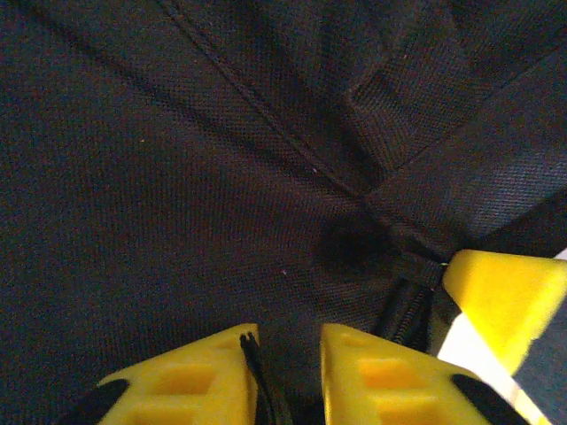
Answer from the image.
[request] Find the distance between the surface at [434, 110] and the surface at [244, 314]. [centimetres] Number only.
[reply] 8.6
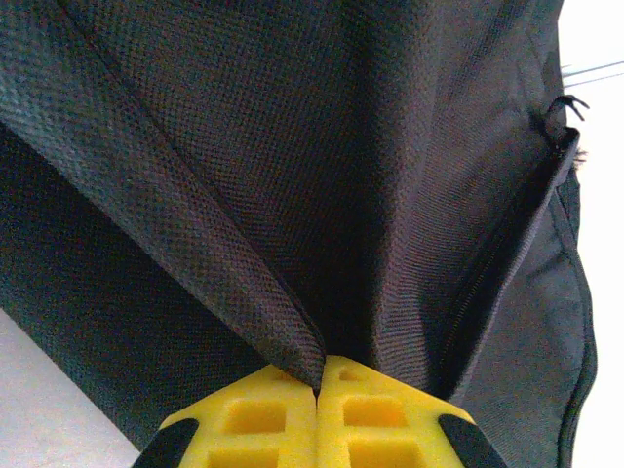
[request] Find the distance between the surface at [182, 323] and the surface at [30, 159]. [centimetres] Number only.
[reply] 5.0
